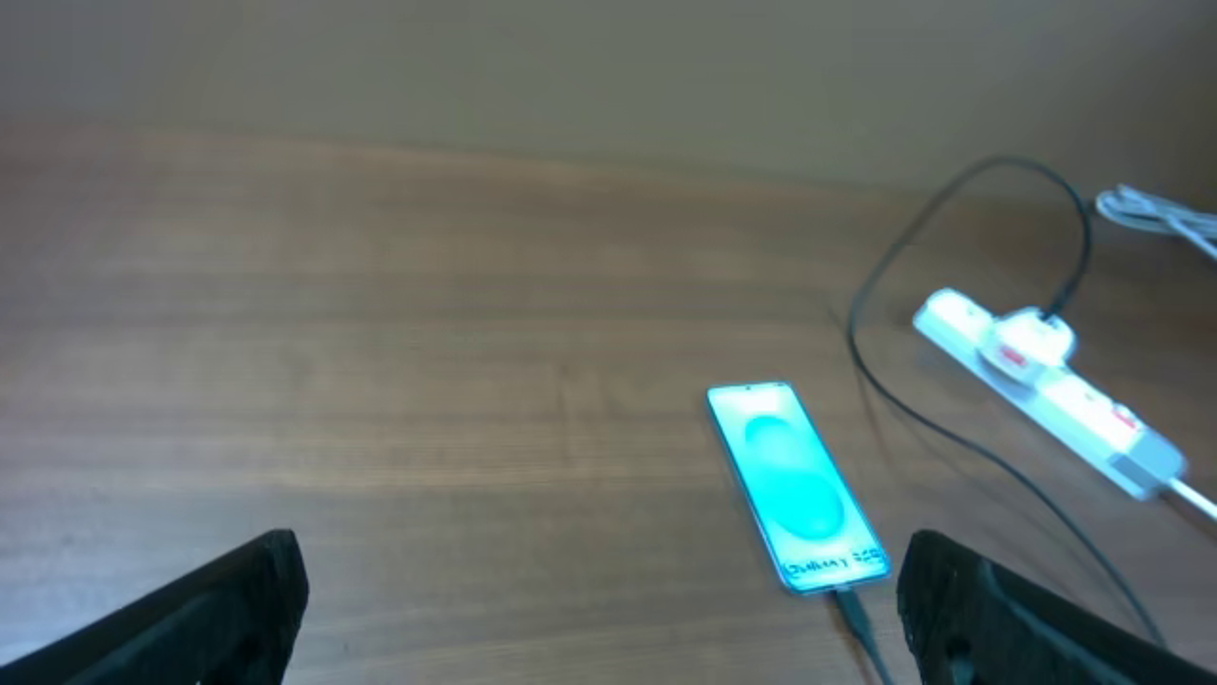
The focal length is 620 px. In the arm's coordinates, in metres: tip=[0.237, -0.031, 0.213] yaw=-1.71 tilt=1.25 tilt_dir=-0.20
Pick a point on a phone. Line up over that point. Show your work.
Phone: at (822, 541)
Spot straight below the gripper: below the image
Offset right in the image ~ 0.169 m
Offset up in the image ~ 0.135 m
Image right, in the arm's axes = (cos(yaw), sin(yaw)) = (cos(-1.71), sin(-1.71)) = (-0.139, -0.990)
Image up, in the arm's axes = (-sin(yaw), cos(yaw)) = (0.990, -0.139)
Move = offset right * image right + offset up * image up = 0.169 * (-0.139, -0.990) + 0.135 * (0.990, -0.139) = (0.110, -0.186) m
New position = tip + move = (0.237, -0.031) + (0.110, -0.186) = (0.347, -0.217) m
Distance to move = sqrt(0.110**2 + (-0.186)**2) = 0.216 m
Lined up to begin with (within 0.02 m)? 0.216 >= 0.02, so no
